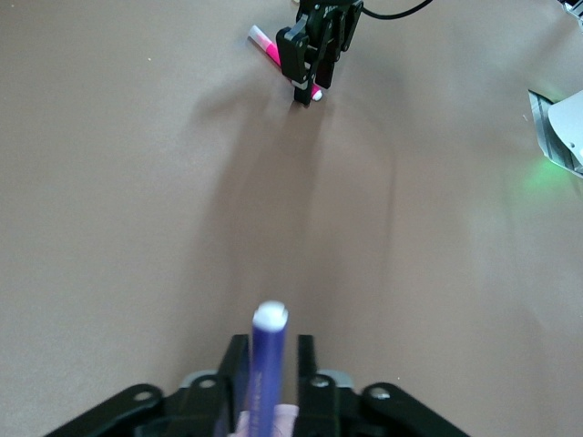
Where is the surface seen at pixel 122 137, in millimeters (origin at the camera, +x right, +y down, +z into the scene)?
(-167, -83, 342)

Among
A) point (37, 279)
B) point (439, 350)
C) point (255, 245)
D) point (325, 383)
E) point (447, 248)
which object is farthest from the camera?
point (447, 248)

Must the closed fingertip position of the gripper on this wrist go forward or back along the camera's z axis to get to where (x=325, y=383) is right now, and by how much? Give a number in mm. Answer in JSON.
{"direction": "back", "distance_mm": 47}

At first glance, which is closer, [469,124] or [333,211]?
[333,211]

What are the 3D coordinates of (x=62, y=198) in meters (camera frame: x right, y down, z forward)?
(-0.197, -0.020, 0.297)

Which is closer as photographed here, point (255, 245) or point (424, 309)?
point (255, 245)

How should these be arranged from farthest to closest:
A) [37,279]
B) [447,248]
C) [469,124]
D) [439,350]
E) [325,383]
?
[469,124] > [447,248] > [439,350] > [37,279] > [325,383]

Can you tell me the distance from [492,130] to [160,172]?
1.793 ft

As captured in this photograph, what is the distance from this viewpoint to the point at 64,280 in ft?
0.89

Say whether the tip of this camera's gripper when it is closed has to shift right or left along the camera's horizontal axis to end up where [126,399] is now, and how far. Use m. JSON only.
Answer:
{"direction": "left", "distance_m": 0.042}

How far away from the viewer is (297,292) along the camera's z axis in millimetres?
337

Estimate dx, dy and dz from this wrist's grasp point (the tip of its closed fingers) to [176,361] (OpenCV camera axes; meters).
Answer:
(-0.082, 0.047, 0.110)

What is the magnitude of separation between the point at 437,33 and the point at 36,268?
2.484ft

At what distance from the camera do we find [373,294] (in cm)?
36.7

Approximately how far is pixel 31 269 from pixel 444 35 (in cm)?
77.0

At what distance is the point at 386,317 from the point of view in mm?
361

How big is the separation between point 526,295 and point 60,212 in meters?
0.53

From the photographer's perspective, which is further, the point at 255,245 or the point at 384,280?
the point at 384,280

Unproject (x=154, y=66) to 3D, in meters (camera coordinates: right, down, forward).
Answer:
(-0.157, -0.176, 0.394)

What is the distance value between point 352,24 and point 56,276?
377 millimetres

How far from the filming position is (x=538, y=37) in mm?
881

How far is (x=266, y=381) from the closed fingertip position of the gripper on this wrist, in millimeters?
13

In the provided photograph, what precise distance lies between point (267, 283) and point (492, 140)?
479 mm

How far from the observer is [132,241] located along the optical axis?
302mm

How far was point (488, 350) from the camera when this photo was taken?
38.9cm

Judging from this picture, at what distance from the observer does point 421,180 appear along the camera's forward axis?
1.556ft

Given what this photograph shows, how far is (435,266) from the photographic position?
1.365ft
